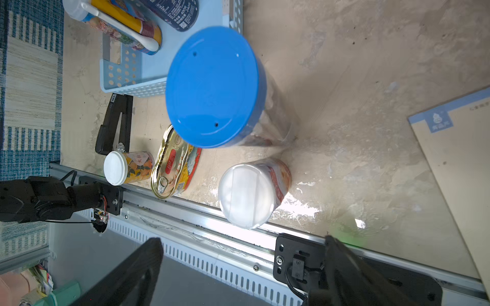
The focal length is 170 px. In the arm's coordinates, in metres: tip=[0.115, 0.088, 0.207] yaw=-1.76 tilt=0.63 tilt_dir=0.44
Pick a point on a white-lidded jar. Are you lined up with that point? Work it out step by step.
White-lidded jar: pixel (247, 193)
Going straight down, the gripper lands at: (279, 204)
Offset right in the image ≈ -0.029 m
Offset up in the image ≈ 0.012 m
Image right, in the arm's axes = (cos(yaw), sin(yaw)) = (cos(-1.76), sin(-1.76)) = (-0.188, -0.982)
Image up, in the arm's axes = (-sin(yaw), cos(yaw)) = (0.982, -0.188)
Move = offset right · image right + offset up · image up = -0.029 · (-0.188, -0.982) + 0.012 · (0.982, -0.188) = (0.017, 0.026) m
New position = tip + move = (0.115, 0.088) + (0.017, 0.026) = (0.132, 0.114) m
Length of the move = √(0.017² + 0.026²) = 0.031 m
Lined up (within 0.02 m)? 0.031 ≥ 0.02, so no
